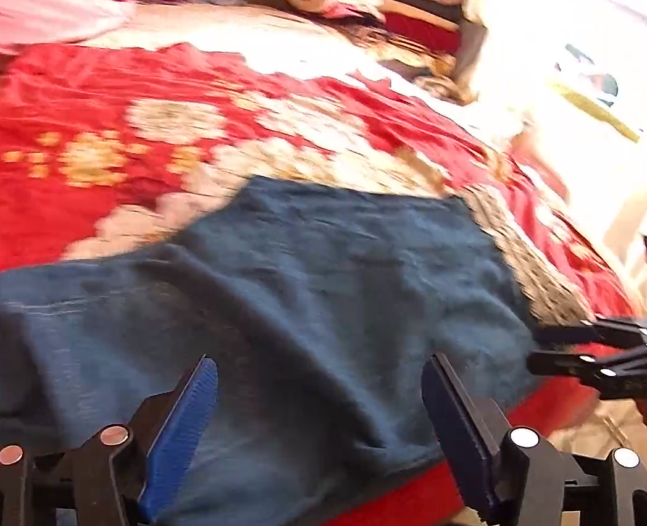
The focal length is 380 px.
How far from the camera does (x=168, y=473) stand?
70mm

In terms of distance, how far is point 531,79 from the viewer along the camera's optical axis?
59.93 inches

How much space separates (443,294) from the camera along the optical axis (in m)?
0.27

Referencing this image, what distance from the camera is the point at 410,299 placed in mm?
265

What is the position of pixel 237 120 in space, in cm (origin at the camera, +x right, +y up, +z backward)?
(-9.9, 16.8, -41.5)

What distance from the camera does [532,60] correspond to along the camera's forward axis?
1457 mm

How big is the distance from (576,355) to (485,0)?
2.24 m

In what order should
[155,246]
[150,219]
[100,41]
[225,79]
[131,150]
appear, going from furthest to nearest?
[100,41] > [225,79] > [131,150] > [150,219] > [155,246]

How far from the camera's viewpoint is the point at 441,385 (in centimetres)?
9.6

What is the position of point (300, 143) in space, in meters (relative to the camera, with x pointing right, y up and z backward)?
(-0.026, 0.136, -0.417)

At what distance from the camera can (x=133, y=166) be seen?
11.91 inches

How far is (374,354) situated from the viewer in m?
0.23

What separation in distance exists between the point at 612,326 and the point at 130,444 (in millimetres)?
354

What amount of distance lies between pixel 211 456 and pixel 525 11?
205.8cm

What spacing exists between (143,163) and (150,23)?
3.139 feet

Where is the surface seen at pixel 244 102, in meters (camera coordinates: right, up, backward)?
(-0.102, 0.209, -0.457)

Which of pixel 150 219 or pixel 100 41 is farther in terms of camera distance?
pixel 100 41

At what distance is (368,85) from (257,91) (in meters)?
0.31

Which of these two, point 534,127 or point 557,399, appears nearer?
point 557,399

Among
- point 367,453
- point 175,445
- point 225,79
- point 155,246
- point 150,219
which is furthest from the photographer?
point 225,79

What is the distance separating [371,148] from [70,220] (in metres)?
0.37

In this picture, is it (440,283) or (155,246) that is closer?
(155,246)

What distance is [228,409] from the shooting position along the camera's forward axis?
17.2 centimetres
